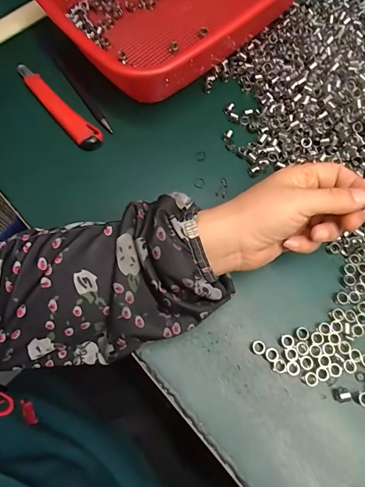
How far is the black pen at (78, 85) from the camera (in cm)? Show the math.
Edge pixels: (45, 42), (112, 133)
Actual span parallel to the image plane ≈ 11.9 cm
Span in pixels = √((112 - 45)² + (133 - 42)²) = 113 px
Focal length ≈ 360 px
Depth = focal length × actual span / span in pixels = 360 × 11.9 / 113 = 37.9 cm
